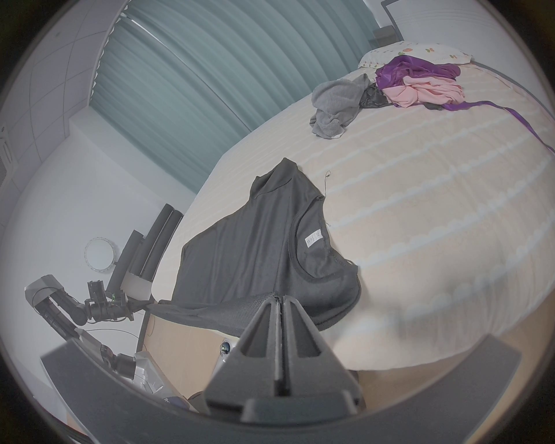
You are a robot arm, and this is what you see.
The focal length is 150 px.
Of pixel (x=186, y=116) and pixel (x=192, y=216), the camera is farther from pixel (x=186, y=116).
Between pixel (x=196, y=102) and pixel (x=242, y=173), the distance is 5 feet.
For pixel (x=196, y=102) versus pixel (x=169, y=199), closer to the camera is pixel (x=196, y=102).
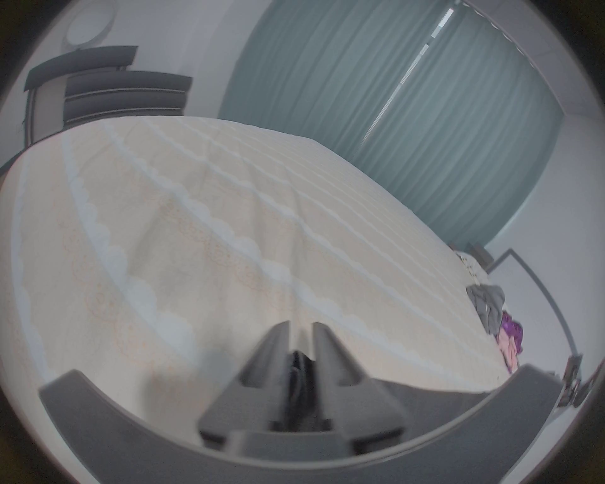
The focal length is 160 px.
Of pixel (x=389, y=227) and pixel (x=353, y=172), the camera is farther from pixel (x=353, y=172).
Between pixel (x=353, y=172) and pixel (x=189, y=304), the distance is 3 feet.
For pixel (x=189, y=304) versus pixel (x=288, y=266), closer to the camera is pixel (x=189, y=304).
